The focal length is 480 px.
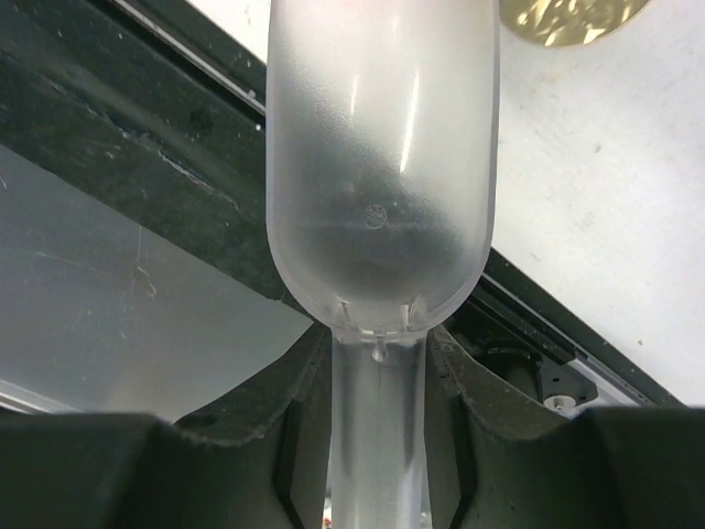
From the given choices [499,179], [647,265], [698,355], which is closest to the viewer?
[499,179]

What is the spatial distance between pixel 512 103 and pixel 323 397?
0.21m

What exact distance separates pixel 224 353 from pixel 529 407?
1.411 feet

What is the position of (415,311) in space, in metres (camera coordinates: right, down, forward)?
(0.017, 0.012, 0.124)

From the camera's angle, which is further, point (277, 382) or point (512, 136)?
point (512, 136)

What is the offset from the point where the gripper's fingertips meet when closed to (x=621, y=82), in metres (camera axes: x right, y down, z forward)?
(0.132, -0.113, 0.087)

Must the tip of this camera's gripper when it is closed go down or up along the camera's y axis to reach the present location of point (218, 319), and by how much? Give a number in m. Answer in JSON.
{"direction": "down", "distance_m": 0.030}

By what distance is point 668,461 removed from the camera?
3.0cm

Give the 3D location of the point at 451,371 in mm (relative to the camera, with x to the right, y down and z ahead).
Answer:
(20, 22, 95)

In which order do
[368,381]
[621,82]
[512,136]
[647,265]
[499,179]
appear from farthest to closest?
[647,265] > [499,179] > [512,136] > [621,82] > [368,381]

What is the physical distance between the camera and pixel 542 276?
1.116ft

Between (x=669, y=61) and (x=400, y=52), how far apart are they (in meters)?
0.18

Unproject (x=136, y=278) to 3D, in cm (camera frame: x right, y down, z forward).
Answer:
(-17.9, 1.1, 41.0)

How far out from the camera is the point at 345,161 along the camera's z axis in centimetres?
12.7

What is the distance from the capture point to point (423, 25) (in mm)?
122

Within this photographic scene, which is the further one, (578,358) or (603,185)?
(578,358)

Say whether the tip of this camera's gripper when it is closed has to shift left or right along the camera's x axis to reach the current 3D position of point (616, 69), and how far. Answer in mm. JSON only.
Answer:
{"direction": "right", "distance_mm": 127}

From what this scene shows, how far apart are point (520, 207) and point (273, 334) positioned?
0.808ft

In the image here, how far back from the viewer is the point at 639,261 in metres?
0.32

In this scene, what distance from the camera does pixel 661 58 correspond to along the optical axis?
22.6 centimetres

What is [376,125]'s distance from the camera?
0.13 meters

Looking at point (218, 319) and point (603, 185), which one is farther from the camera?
point (218, 319)

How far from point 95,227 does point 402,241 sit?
324mm

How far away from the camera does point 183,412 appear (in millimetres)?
576

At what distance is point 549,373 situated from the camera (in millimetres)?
413

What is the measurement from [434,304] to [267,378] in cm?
5.1

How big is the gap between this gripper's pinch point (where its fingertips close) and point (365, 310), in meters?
0.03
